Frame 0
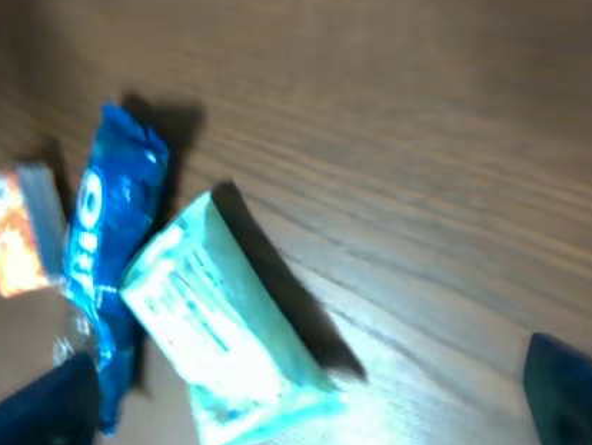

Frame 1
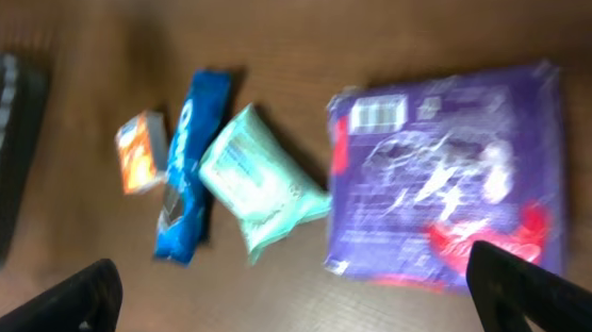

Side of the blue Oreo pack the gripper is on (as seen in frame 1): right
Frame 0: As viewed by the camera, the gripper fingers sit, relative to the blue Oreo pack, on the right.
